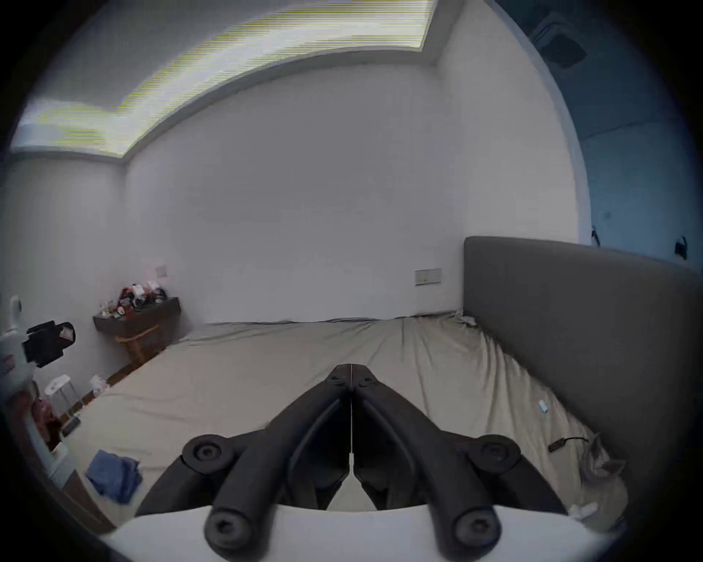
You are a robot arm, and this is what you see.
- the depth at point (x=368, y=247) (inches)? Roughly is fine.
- 49 inches or so.
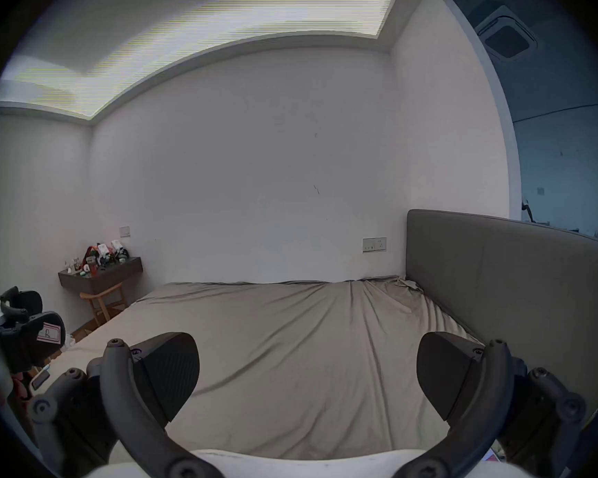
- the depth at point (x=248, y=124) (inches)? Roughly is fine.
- 48 inches or so.
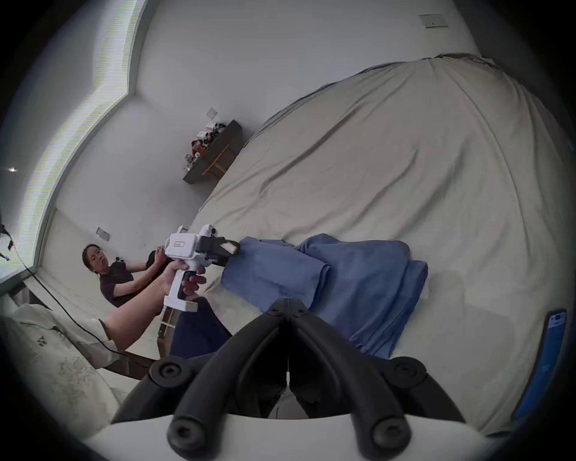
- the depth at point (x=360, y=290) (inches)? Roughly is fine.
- 8 inches or so.
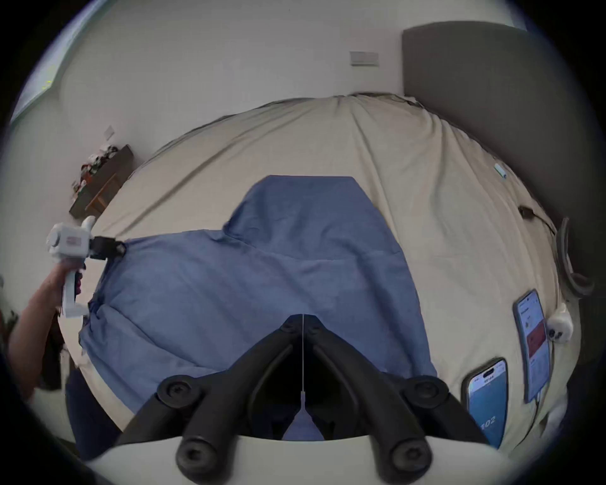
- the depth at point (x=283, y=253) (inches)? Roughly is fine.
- 9 inches or so.
